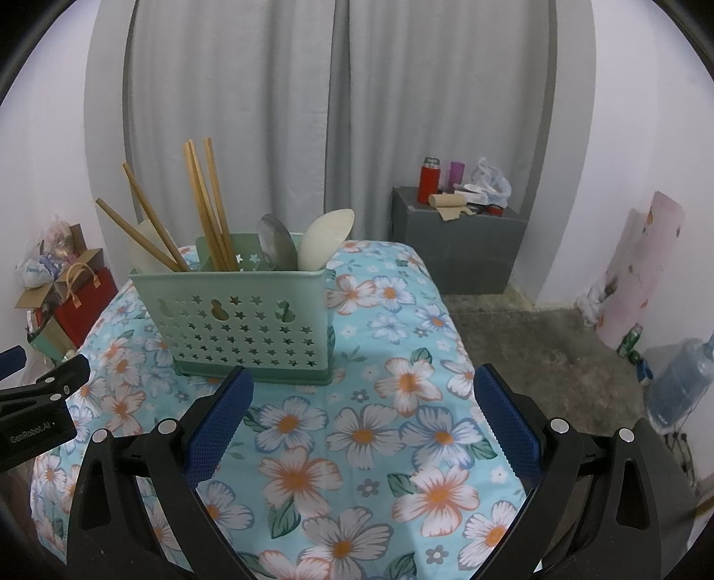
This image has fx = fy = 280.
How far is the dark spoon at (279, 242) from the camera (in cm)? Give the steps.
True size ≈ 2.4 cm
Edge pixels: (260, 246), (292, 240)
Apparent size = sqrt((292 - 260)^2 + (246 - 240)^2) = 33 px
Depth = focal length * true size / apparent size = 280 * 2.4 / 33 = 20.4 cm
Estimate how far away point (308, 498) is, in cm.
18.7
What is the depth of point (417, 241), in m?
1.127
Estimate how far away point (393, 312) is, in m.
0.340
